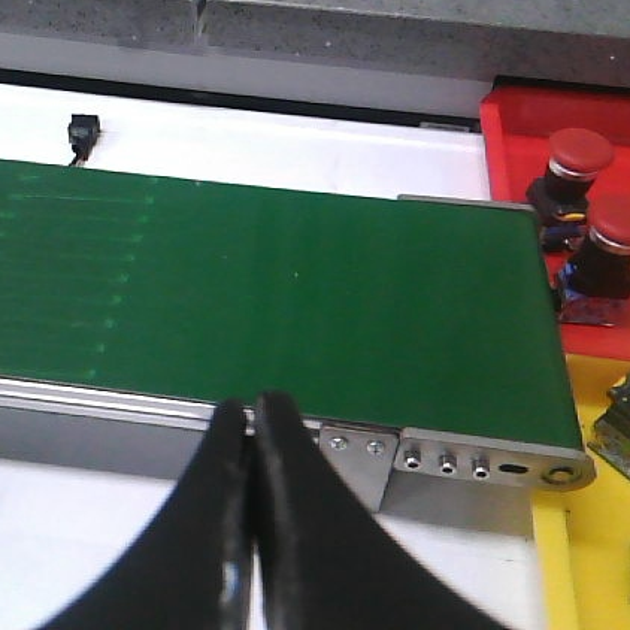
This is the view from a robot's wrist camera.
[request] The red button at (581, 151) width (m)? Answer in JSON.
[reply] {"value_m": 0.035}
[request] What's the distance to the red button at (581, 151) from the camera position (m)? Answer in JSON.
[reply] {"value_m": 0.434}
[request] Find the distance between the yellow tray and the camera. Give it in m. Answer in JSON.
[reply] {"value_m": 0.354}
